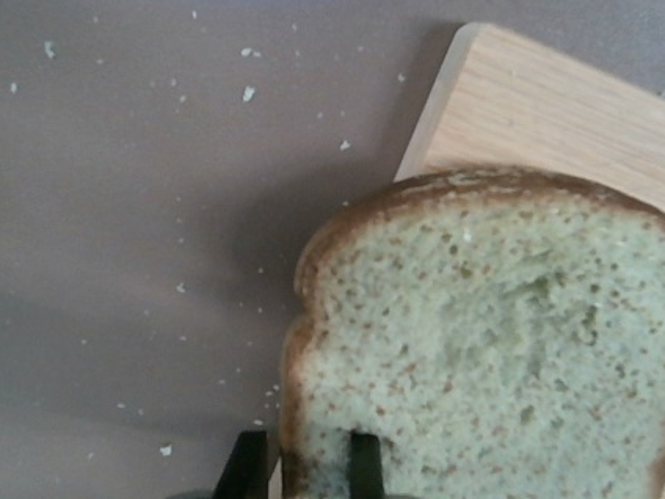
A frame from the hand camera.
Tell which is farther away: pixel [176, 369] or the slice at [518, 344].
Pixel [176, 369]

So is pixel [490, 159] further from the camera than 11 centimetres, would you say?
Yes

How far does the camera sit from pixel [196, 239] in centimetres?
Around 16.5 centimetres

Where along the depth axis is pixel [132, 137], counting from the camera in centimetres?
Around 15.4 centimetres

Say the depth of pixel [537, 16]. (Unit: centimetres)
Around 15.2 centimetres

